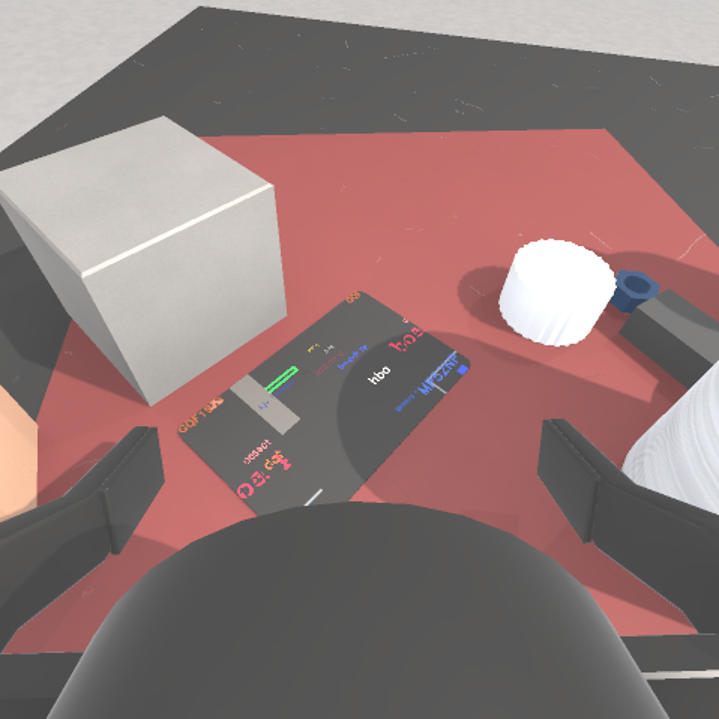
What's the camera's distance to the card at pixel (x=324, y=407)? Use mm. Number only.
155

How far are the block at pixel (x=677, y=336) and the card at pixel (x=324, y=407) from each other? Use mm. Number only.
122

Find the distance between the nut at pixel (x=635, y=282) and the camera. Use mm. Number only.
192

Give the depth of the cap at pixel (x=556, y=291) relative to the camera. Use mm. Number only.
163

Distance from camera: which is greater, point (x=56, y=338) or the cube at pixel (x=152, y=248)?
point (x=56, y=338)

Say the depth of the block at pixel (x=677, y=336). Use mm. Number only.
162

